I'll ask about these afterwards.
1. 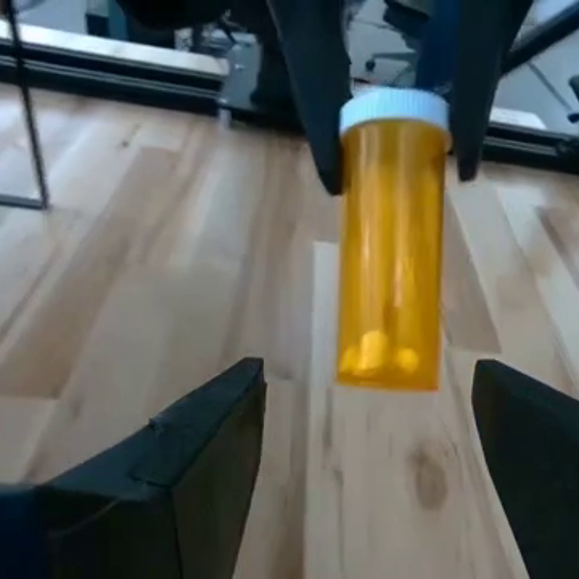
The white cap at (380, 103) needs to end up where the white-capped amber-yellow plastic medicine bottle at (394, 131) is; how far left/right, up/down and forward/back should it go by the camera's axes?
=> Right by 3 mm, down by 7 mm and back by 2 mm.
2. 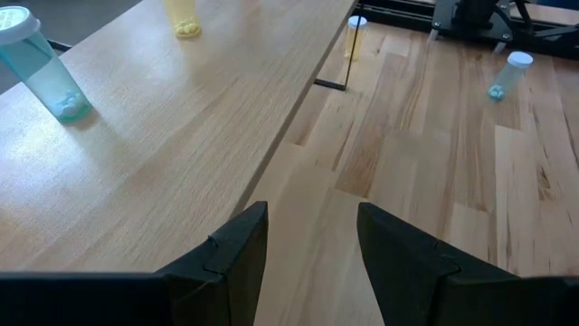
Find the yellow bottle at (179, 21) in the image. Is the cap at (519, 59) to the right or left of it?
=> Right.
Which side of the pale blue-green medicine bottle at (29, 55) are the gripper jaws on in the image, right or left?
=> Right.
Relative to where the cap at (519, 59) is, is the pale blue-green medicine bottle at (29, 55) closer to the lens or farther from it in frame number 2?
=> Closer.
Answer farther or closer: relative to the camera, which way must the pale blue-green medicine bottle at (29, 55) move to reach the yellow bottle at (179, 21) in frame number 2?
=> Farther.
